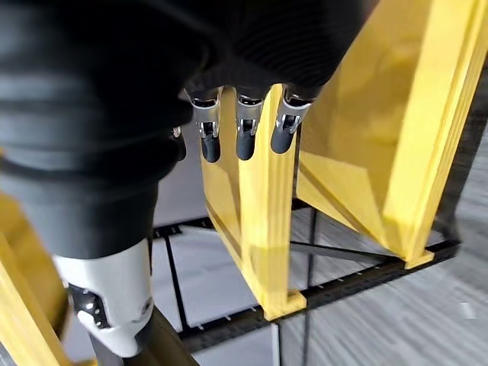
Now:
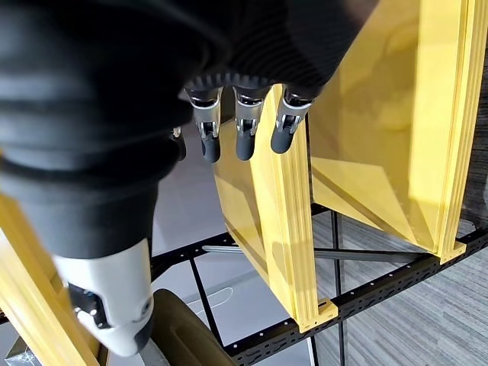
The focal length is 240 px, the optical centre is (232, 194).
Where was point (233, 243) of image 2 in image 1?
[211, 226]
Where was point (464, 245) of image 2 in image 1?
[431, 254]
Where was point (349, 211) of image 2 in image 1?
[328, 210]
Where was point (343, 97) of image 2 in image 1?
[338, 95]
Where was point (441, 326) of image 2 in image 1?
[400, 329]
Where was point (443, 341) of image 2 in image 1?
[400, 344]
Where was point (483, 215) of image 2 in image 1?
[452, 227]
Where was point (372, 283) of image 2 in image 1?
[341, 279]
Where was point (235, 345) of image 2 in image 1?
[201, 327]
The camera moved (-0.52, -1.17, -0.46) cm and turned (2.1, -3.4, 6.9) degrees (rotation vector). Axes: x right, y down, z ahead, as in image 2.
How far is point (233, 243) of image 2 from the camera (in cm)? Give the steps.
Same point in image 1: (211, 226)
Lens distortion: small
Without the rotation = (211, 226) rotated by (-2.1, 3.4, -6.9) degrees = (230, 236)
Parallax in y = 236 - 243 = -7 px, too small to triangulate
Depth by eye ≈ 72.8 cm
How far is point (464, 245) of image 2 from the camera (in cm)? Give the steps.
Same point in image 1: (431, 254)
Lens distortion: small
Without the rotation = (431, 254) rotated by (-2.1, 3.4, -6.9) degrees = (465, 240)
Parallax in y = 240 - 245 = -5 px, too small to triangulate
Depth by eye ≈ 45.0 cm
